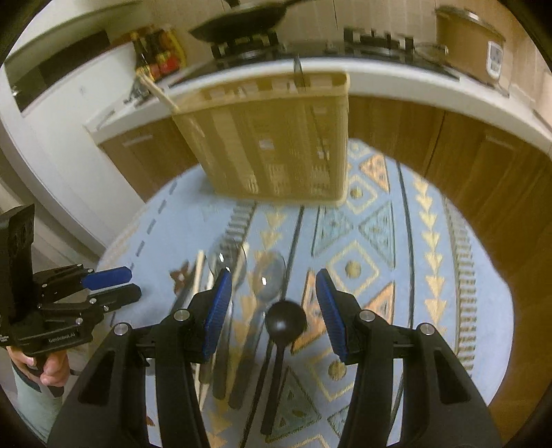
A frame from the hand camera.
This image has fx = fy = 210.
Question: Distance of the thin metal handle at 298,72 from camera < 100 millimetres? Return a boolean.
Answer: false

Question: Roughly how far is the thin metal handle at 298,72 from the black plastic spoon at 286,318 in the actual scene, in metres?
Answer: 0.240 metres

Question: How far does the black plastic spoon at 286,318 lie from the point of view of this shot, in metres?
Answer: 0.173 metres

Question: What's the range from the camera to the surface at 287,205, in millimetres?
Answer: 265 millimetres

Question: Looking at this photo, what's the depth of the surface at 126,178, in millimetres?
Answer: 658 millimetres

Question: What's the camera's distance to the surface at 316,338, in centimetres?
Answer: 17.2 centimetres

